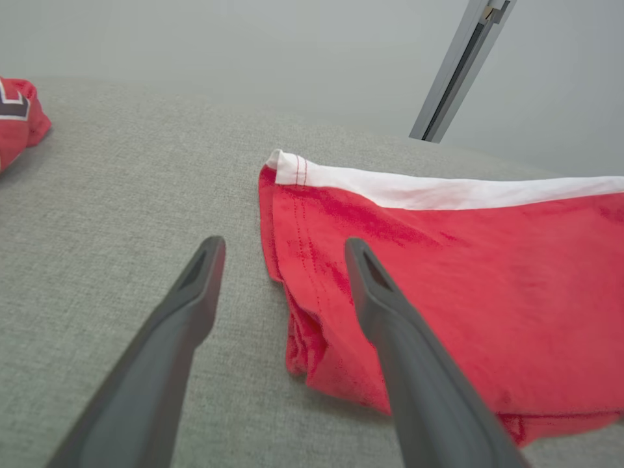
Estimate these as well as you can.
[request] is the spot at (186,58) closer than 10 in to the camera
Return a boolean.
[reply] False
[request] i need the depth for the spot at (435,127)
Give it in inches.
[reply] 25.9
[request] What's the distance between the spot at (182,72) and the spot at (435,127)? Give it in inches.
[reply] 20.2
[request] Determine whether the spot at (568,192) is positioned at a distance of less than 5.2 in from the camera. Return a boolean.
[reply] False
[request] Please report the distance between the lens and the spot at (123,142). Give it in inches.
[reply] 8.9
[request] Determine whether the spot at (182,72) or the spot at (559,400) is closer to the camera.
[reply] spot at (559,400)
